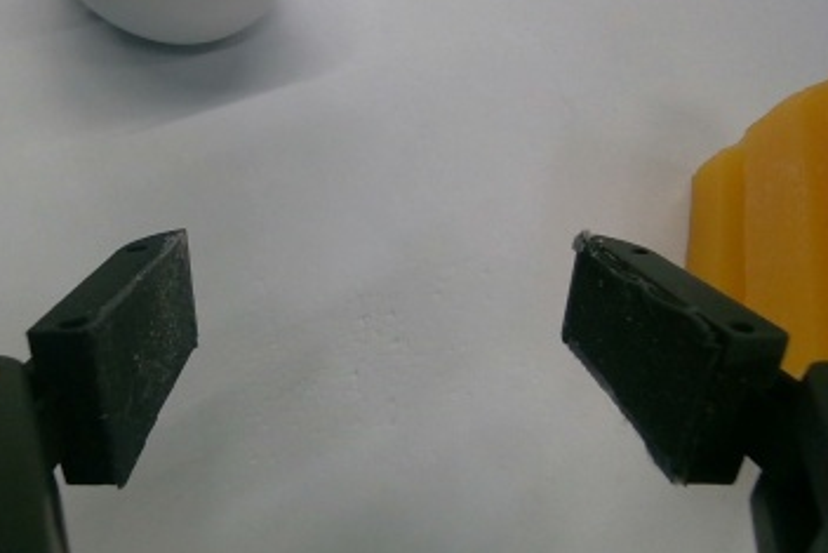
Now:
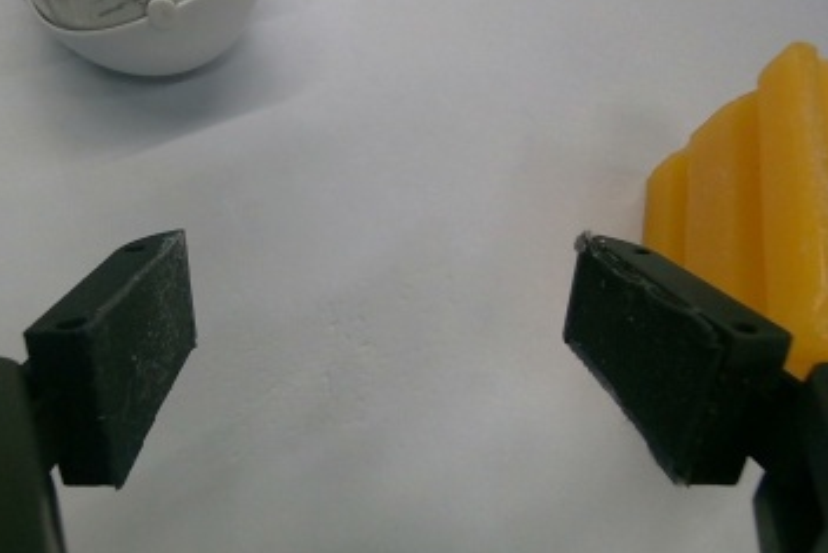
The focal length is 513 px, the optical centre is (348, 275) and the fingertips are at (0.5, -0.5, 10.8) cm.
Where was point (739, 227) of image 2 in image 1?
[815, 225]
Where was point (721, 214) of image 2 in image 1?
[790, 212]
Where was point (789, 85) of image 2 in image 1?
out of view
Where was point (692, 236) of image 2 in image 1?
[753, 235]
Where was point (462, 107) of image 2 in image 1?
[498, 93]
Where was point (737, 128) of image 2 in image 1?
[807, 120]
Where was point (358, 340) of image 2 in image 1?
[390, 335]
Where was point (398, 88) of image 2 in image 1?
[432, 70]
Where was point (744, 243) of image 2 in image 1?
[822, 242]
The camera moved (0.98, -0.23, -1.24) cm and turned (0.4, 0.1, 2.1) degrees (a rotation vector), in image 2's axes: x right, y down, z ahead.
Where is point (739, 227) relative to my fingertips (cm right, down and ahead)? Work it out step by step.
Same point in image 1: (815, 225)
Lens distortion: small
Without the rotation = (815, 225) rotated by (-0.4, -0.1, -2.1) degrees = (811, 212)
Parallax in x = 811 - 739 = 72 px
Pixels from centre = 811 - 348 = 463 px
Depth = (focal length * move right - pixels from centre * move ahead) / parallax = (513 * 0.98 - 463 * (-1.24)) / 72 = (502.74 - (-574.12)) / 72 = 1076.86 / 72 = 15.0 cm
Right of the camera ≈ 11.6 cm
Down from the camera ≈ -1.4 cm
Offset = (right, down, depth) - fingertips = (11.6, -1.4, 15.0) - (0.5, -0.5, 10.8) = (11.1, -0.9, 4.2) cm
Between the fingers? no
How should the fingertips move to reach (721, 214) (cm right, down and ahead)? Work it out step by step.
Same point in image 1: (790, 212)
Lens distortion: small
Without the rotation = (790, 212) rotated by (-0.4, -0.1, -2.1) degrees = (785, 200)
Parallax in x = 785 - 721 = 64 px
Pixels from centre = 785 - 348 = 437 px
Depth = (focal length * move right - pixels from centre * move ahead) / parallax = (513 * 0.98 - 437 * (-1.24)) / 64 = (502.74 - (-541.88)) / 64 = 1044.62 / 64 = 16.3 cm
Right of the camera = (x - centre x) * depth / focal length = (721 - 348) * 16.3 / 513 = 11.9 cm
Down from the camera = (y - centre y) * depth / focal length = (214 - 275) * 16.3 / 513 = -1.9 cm
Offset = (right, down, depth) - fingertips = (11.9, -1.9, 16.3) - (0.5, -0.5, 10.8) = (11.4, -1.4, 5.5) cm
Between the fingers? no
